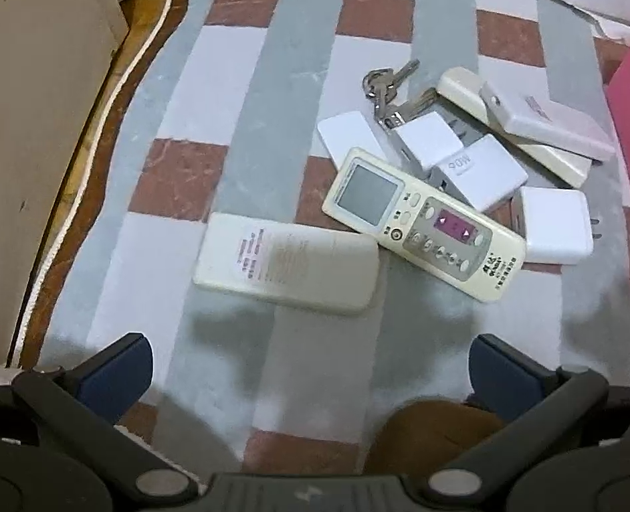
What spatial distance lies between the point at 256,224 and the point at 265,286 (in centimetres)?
4.6

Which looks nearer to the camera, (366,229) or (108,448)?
(108,448)

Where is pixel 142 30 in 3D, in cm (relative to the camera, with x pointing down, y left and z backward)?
(-22.8, 17.6, -45.1)

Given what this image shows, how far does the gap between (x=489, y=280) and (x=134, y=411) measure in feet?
0.845

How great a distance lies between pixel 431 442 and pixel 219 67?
1.157ft

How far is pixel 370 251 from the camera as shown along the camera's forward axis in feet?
1.110

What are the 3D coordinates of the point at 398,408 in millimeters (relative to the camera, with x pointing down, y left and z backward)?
(101, -55, -317)

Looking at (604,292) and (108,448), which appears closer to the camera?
(108,448)

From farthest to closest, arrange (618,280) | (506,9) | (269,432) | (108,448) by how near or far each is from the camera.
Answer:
1. (506,9)
2. (618,280)
3. (269,432)
4. (108,448)

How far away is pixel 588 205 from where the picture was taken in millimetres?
367

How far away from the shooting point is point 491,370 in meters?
0.125

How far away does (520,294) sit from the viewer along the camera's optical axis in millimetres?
342

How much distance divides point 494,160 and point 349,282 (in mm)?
142

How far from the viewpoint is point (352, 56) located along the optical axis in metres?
0.424

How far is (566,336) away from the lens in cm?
33.0

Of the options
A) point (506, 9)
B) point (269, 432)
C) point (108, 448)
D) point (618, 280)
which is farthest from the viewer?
point (506, 9)

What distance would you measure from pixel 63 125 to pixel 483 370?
37.8 cm

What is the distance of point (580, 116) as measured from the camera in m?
0.372

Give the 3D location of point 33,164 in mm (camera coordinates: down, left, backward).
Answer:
(-67, 217, -337)

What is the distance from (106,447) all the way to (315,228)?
0.932 ft

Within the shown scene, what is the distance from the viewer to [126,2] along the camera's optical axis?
0.472 metres

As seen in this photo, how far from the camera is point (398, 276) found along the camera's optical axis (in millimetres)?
349

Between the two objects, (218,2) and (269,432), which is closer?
(269,432)
